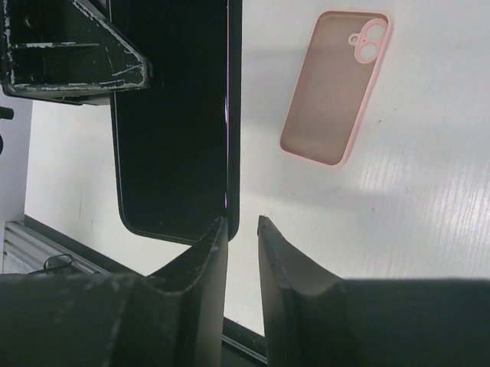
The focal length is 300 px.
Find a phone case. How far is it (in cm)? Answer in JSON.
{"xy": [349, 40], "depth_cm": 29.0}
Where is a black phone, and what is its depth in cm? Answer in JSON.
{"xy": [176, 128], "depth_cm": 15.5}
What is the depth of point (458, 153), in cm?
25.0
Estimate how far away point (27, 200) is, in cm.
63.9
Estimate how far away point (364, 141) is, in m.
0.288
